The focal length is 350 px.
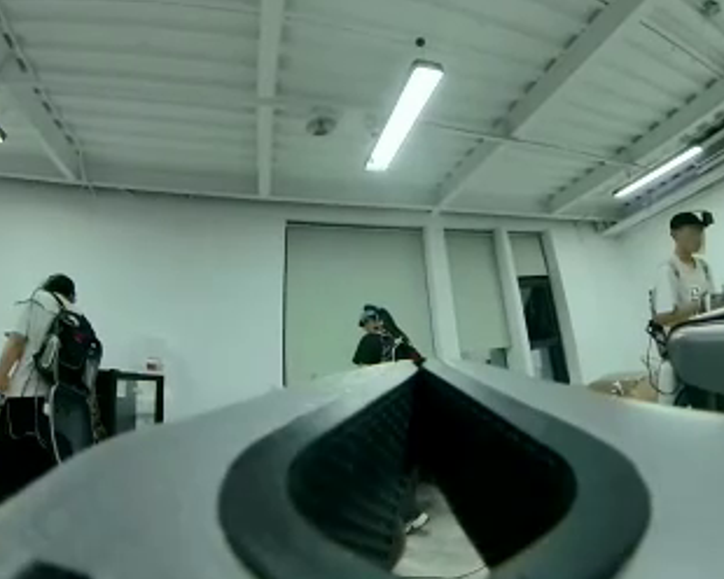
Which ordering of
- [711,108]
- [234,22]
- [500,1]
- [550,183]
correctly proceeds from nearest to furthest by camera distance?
[500,1]
[234,22]
[711,108]
[550,183]

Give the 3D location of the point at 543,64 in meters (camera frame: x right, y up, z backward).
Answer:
(1.258, 1.526, -1.900)

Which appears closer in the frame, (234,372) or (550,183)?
(234,372)

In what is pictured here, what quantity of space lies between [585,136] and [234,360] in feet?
13.051

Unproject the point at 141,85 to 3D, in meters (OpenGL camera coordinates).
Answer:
(-1.640, 1.343, -2.061)

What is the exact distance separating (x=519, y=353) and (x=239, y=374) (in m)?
3.076

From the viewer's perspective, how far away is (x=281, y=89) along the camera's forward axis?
2195 millimetres

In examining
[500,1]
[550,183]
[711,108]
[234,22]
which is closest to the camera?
[500,1]

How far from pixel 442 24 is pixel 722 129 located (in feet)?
11.216

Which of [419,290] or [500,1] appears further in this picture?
[419,290]

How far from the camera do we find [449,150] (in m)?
3.060

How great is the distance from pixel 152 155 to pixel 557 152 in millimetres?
4010

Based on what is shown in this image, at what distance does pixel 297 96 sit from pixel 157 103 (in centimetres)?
111.2

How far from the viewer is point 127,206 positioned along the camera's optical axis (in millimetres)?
3322

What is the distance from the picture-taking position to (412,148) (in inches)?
118.01

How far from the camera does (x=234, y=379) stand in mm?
3309

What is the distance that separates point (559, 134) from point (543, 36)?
129.8cm

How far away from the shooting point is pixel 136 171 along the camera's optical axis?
125.32 inches

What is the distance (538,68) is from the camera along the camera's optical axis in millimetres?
1941

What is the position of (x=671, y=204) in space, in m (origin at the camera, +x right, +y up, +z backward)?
(3.965, 0.872, -3.441)

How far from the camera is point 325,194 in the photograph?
11.782 feet

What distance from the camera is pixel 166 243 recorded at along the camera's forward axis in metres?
3.367

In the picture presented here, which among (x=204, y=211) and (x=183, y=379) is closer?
(x=183, y=379)
